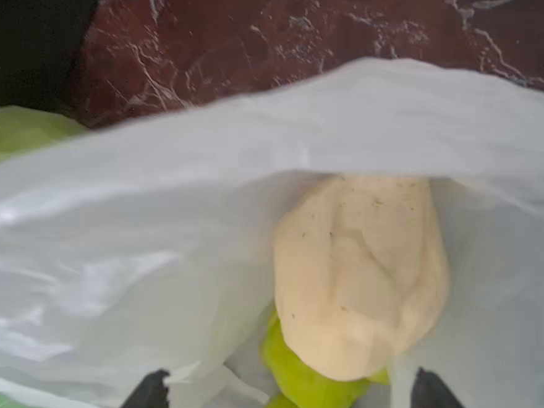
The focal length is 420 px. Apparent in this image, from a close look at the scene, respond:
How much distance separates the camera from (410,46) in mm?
255

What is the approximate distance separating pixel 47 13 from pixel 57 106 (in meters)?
0.097

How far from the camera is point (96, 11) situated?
398 mm

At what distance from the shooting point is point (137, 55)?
375 mm

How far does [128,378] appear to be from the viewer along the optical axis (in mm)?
238

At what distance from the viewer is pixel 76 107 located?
16.59 inches

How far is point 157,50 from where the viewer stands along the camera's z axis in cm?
36.3

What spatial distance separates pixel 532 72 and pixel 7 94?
41.8cm

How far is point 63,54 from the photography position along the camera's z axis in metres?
0.399

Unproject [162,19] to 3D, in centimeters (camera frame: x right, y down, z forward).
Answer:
(-9.6, -15.3, 35.7)

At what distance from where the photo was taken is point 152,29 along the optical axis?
363 millimetres

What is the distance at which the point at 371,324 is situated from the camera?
0.160m

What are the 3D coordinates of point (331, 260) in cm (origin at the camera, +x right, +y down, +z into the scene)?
(2.4, 2.0, 16.5)

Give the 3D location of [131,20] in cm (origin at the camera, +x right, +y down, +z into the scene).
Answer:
(-12.9, -15.9, 37.6)
